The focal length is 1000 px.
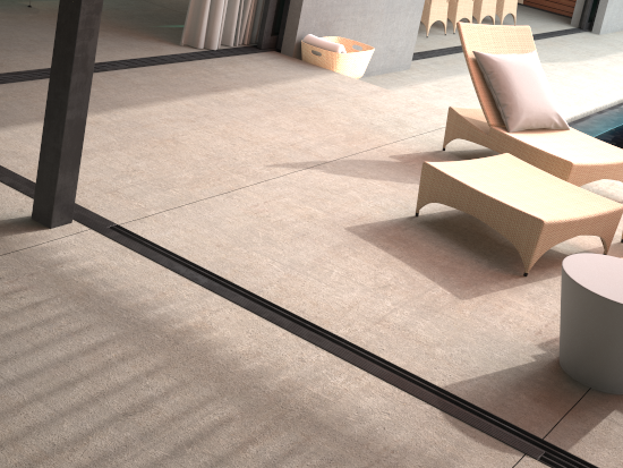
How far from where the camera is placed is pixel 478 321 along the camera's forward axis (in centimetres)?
425

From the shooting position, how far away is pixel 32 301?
3.64 meters

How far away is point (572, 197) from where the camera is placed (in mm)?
5137

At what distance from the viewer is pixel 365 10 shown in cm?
889

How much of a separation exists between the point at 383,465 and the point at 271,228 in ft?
5.82

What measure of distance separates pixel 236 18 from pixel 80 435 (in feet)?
17.8

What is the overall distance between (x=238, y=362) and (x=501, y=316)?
1320mm

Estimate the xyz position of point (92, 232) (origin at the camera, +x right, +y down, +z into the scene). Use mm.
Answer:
(-925, -7, 4264)

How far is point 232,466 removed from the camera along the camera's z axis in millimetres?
3011

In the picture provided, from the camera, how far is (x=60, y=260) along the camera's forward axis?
3977 mm

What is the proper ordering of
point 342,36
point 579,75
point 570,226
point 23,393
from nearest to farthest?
point 23,393 < point 570,226 < point 342,36 < point 579,75

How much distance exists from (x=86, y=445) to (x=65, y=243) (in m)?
1.34

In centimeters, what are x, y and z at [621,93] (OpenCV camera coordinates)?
(341, -154, 1095)

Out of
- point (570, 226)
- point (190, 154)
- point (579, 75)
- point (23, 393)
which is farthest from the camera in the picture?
point (579, 75)

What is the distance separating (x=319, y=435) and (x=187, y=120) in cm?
317

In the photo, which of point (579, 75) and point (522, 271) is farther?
point (579, 75)

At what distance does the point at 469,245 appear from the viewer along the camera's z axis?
5.02 metres

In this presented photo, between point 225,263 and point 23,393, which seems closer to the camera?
point 23,393

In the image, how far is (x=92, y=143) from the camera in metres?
5.34

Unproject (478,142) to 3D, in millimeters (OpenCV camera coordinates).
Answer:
(1037, -568, 6213)

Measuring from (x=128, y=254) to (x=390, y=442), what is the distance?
1431 millimetres

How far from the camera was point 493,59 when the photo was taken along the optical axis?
244 inches

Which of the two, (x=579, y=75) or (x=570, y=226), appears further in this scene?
(x=579, y=75)
